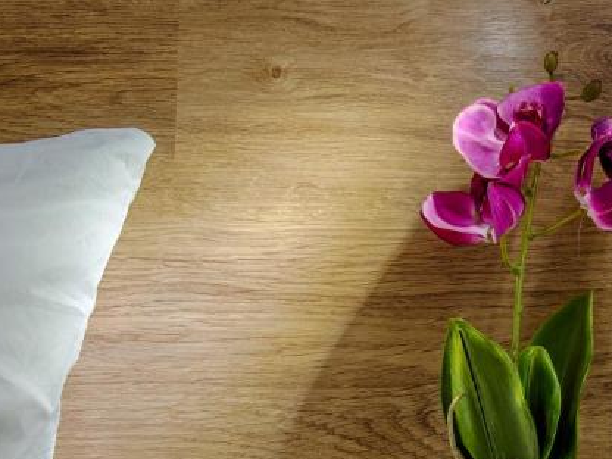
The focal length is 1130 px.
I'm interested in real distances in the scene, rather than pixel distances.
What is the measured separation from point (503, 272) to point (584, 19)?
0.23 m

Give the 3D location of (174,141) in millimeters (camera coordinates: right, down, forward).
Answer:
(-115, -76, 996)

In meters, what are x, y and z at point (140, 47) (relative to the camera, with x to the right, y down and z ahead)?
(-0.15, -0.16, 1.00)

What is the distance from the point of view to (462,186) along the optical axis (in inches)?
38.8

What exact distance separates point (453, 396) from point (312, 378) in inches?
6.3

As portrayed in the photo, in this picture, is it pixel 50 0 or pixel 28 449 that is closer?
pixel 28 449

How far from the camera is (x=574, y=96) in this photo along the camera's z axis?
3.25 feet

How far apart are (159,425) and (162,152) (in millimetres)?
238

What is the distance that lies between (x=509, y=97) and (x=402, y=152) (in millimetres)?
143

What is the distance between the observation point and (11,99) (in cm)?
100

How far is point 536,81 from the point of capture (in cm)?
100

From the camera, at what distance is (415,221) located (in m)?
0.99

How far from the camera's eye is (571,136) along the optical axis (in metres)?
0.99

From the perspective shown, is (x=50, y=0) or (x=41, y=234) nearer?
(x=41, y=234)

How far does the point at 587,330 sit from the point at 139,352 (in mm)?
381

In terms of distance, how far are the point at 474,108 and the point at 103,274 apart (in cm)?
35

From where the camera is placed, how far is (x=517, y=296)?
0.88 m

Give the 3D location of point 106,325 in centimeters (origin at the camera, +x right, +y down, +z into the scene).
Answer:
(-17, 8, 98)

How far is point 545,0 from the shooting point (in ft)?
2.87

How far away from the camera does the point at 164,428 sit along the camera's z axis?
3.20 ft
